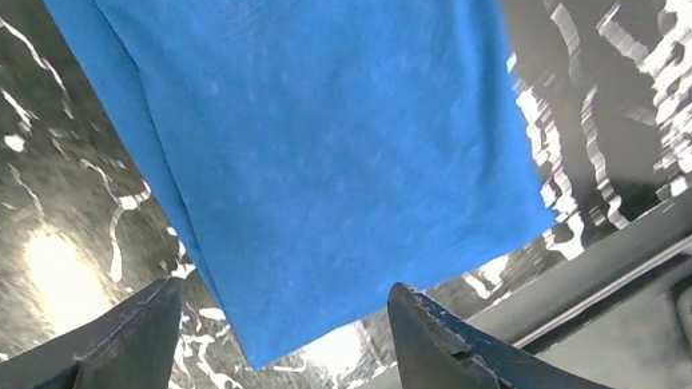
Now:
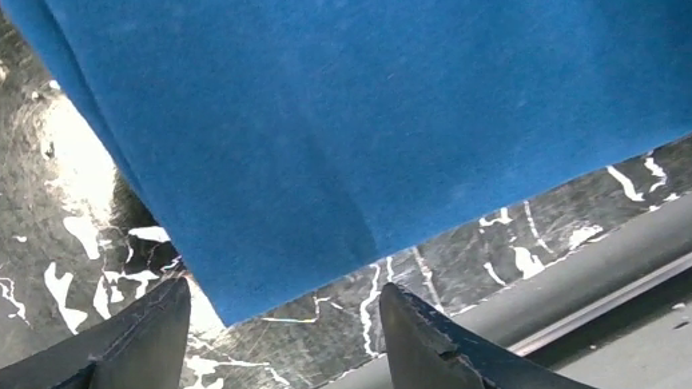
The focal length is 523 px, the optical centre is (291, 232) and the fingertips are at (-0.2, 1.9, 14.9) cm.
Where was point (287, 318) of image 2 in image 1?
[287, 367]
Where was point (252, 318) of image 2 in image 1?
[267, 366]
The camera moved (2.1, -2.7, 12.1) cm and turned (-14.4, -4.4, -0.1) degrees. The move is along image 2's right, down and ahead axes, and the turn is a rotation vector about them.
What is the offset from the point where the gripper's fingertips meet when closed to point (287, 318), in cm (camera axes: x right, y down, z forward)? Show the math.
In image 1: (287, 367)
Lens distortion: small
With the camera's turn undone = (287, 367) rotated by (14.4, 4.4, 0.1) degrees = (327, 233)
Shift in y = 233 - 318 = -85 px
Pixels from centre = 233 - 232 = 1 px
Depth = (focal length × move down - pixels from centre × move ahead) / shift = (523 × (-2.7) - 1 × 12.1) / (-85) = (-1412.1 - 12.1) / (-85) = -1424.2 / (-85) = 16.8 cm
Right of the camera = (x - centre x) × depth / focal length = (287 - 291) × 16.8 / 523 = -0.1 cm
Down from the camera = (y - centre y) × depth / focal length = (318 - 232) × 16.8 / 523 = 2.8 cm
From the fingertips = (right, down, depth) - fingertips = (-0.1, 2.8, 16.8) - (-0.2, 1.9, 14.9) = (0.1, 0.9, 1.9) cm
Between the fingers? no
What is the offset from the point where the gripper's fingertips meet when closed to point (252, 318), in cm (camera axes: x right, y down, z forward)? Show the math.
In image 1: (267, 366)
Lens distortion: small
With the camera's turn undone = (267, 366) rotated by (14.4, 4.4, 0.1) degrees = (307, 232)
Shift in y = 232 - 318 = -86 px
Pixels from centre = 232 - 232 = 0 px
Depth = (focal length × move down - pixels from centre × move ahead) / shift = (523 × (-2.7) - 0 × 12.1) / (-86) = (-1412.1 - 0) / (-86) = -1412.1 / (-86) = 16.4 cm
Right of the camera = (x - centre x) × depth / focal length = (252 - 291) × 16.4 / 523 = -1.2 cm
Down from the camera = (y - centre y) × depth / focal length = (318 - 232) × 16.4 / 523 = 2.7 cm
From the fingertips = (right, down, depth) - fingertips = (-1.2, 2.7, 16.4) - (-0.2, 1.9, 14.9) = (-1.0, 0.8, 1.5) cm
Between the fingers? maybe
